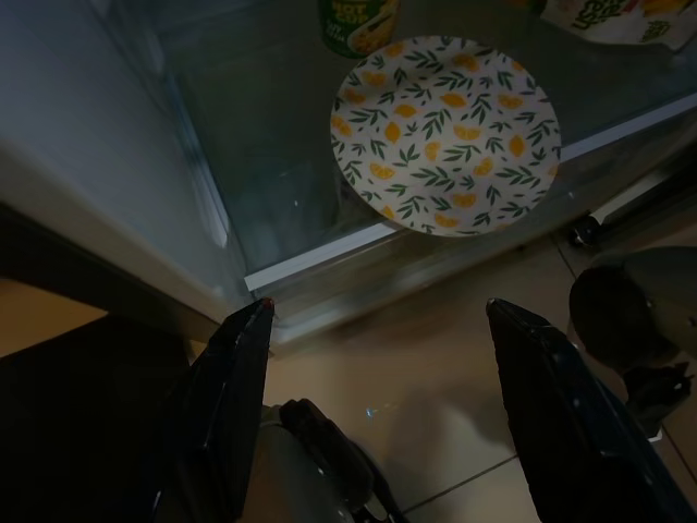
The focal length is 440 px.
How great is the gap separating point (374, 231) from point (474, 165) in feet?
0.23

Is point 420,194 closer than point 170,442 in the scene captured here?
No

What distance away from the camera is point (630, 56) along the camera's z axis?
281mm

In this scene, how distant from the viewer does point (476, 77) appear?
261 millimetres

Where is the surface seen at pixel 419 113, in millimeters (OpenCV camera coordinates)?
(39, -87, 252)

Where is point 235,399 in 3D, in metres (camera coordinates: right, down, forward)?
(-0.021, 0.024, 0.077)

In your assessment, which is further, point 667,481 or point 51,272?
point 51,272

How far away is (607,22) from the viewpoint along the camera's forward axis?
0.26m

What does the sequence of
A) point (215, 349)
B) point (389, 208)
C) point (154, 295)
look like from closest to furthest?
1. point (215, 349)
2. point (154, 295)
3. point (389, 208)

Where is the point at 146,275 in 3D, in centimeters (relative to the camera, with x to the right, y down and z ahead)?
(-5.6, 0.3, 11.8)

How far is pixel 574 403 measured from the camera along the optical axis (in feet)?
0.22

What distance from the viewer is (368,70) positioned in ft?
0.84

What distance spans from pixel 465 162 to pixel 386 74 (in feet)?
0.23

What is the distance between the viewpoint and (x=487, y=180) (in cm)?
24.4

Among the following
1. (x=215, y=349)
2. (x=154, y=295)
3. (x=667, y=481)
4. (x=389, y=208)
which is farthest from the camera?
(x=389, y=208)

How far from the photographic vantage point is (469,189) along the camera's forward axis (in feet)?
0.79

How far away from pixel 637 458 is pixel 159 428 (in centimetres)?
6.9

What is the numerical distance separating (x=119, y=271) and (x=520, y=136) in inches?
8.88

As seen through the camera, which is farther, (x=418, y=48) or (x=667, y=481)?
(x=418, y=48)

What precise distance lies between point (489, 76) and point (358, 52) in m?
0.08

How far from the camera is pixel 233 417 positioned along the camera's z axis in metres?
0.08

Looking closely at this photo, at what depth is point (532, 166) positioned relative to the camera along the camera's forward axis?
0.25m

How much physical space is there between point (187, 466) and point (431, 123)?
228mm
